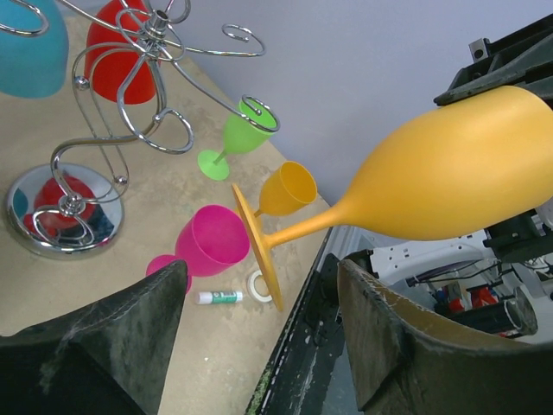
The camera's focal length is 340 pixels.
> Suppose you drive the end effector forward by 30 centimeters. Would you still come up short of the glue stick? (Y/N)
N
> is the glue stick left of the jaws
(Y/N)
Y
